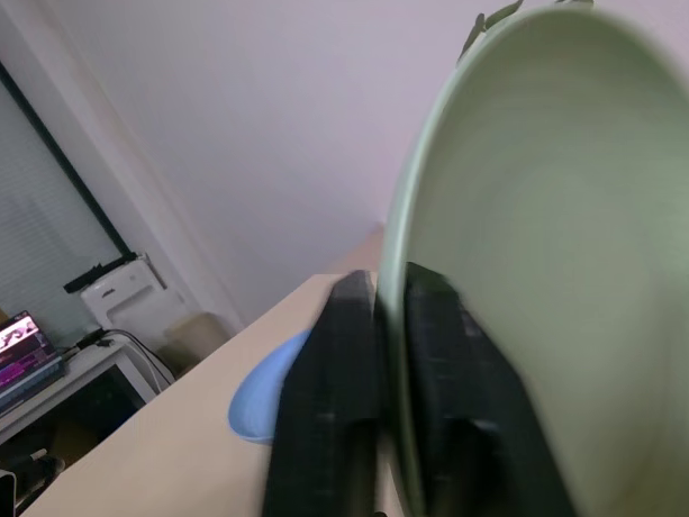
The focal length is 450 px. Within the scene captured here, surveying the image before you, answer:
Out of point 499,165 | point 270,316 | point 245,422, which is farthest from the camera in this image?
point 270,316

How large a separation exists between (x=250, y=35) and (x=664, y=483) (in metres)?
0.931

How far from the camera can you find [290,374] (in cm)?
6.5

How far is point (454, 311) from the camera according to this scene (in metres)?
0.072

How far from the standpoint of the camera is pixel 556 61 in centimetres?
12.8

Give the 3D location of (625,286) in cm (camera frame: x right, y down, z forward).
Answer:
(10.1, 1.0, 15.9)

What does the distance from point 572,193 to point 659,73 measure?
48 millimetres

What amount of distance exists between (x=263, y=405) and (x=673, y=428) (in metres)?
0.401

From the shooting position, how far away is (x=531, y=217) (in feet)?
0.443

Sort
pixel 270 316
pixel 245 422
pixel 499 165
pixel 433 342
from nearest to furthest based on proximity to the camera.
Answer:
pixel 433 342, pixel 499 165, pixel 245 422, pixel 270 316

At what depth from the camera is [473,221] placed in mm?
120

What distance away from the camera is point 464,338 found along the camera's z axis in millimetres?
68

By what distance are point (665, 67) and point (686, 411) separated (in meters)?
0.118

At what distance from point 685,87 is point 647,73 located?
1.5 cm

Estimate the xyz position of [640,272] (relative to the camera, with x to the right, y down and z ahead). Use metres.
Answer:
(0.109, 0.005, 0.162)

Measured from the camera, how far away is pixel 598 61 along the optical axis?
0.137 meters

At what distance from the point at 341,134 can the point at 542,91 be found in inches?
29.47

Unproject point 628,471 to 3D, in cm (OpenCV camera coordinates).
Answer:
(9.2, 6.9, 14.3)

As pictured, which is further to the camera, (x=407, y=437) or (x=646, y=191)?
(x=646, y=191)

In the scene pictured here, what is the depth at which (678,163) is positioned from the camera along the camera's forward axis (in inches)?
6.19

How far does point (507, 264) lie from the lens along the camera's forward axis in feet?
0.421

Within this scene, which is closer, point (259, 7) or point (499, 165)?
point (499, 165)
